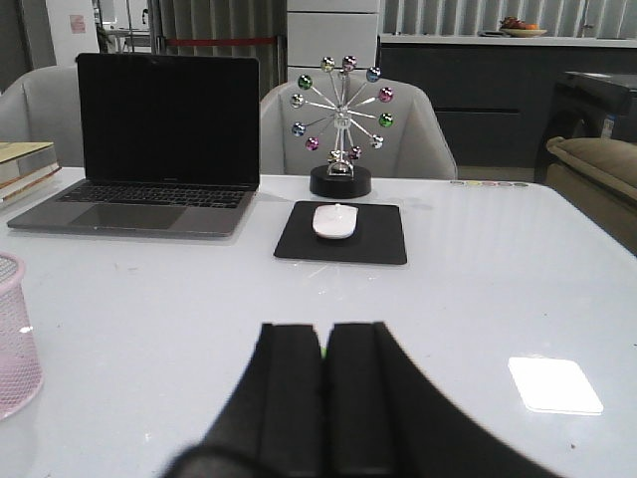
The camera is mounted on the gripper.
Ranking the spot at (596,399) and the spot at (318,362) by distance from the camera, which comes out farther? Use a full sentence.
Of the spot at (596,399) and the spot at (318,362), the more distant from the viewpoint is the spot at (596,399).

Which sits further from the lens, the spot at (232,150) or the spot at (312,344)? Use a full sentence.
From the camera's viewpoint, the farther of the spot at (312,344) and the spot at (232,150) is the spot at (232,150).

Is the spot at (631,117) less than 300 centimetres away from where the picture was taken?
yes

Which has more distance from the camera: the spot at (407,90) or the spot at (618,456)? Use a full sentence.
Between the spot at (618,456) and the spot at (407,90), the more distant from the lens is the spot at (407,90).

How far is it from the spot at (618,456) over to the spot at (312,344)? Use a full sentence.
The distance separating the spot at (618,456) and the spot at (312,344) is roughly 32.9 centimetres.

